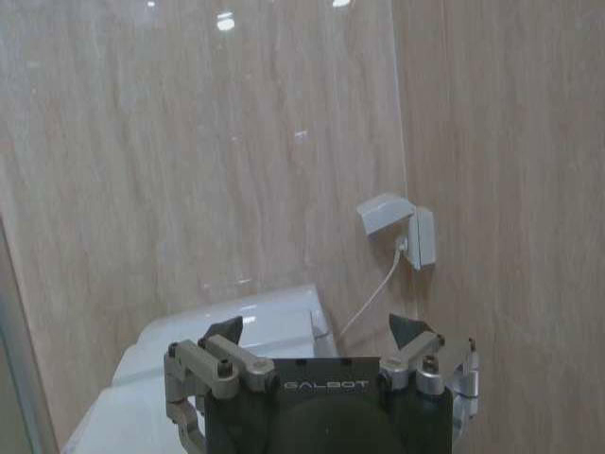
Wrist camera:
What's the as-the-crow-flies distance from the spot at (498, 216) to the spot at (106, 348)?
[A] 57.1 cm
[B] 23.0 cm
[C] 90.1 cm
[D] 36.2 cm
C

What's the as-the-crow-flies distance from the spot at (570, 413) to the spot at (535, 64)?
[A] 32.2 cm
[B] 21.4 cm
A

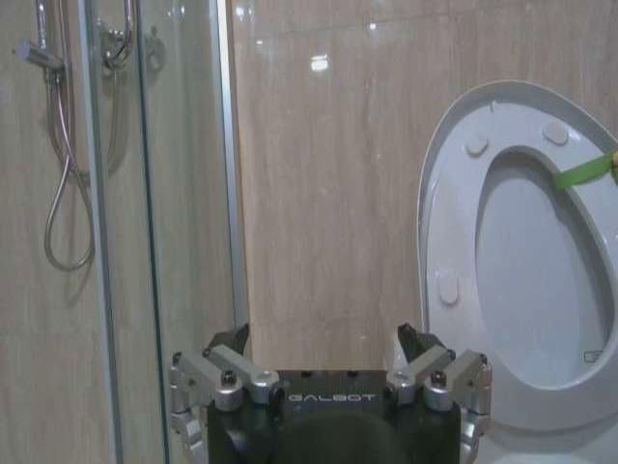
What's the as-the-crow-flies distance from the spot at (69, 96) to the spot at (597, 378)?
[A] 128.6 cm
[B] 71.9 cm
A

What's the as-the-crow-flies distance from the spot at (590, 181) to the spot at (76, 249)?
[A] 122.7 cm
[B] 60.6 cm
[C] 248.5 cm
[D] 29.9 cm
A

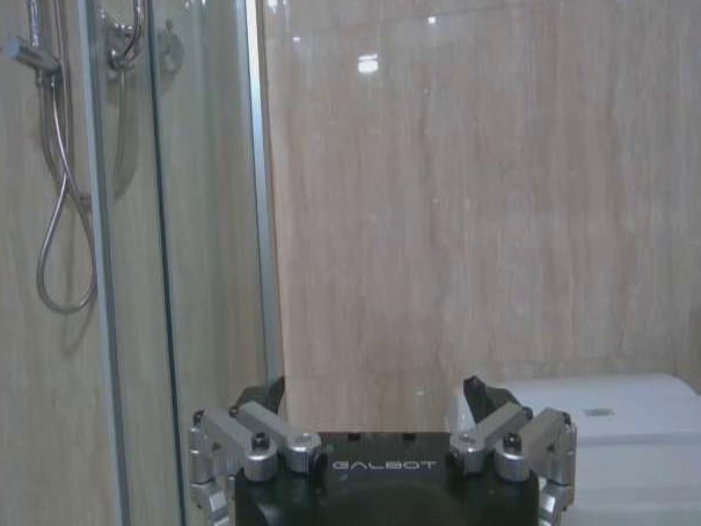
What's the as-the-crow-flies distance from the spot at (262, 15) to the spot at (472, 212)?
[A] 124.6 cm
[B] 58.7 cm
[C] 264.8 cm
B

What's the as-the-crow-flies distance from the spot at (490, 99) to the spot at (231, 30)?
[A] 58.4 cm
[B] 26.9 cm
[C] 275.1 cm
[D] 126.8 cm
A

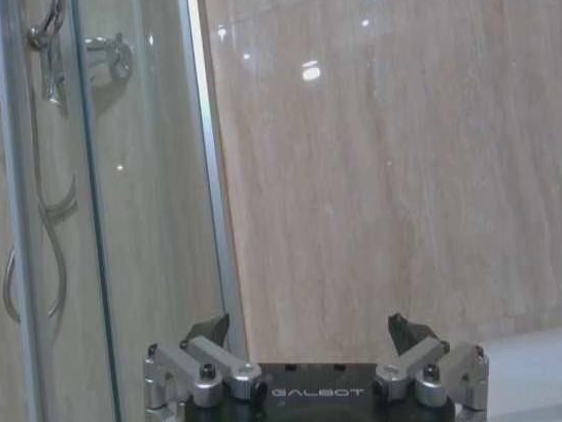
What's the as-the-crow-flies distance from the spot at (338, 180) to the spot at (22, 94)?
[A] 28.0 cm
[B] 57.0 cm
B

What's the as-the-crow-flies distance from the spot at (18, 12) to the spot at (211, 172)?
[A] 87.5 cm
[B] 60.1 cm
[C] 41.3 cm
C

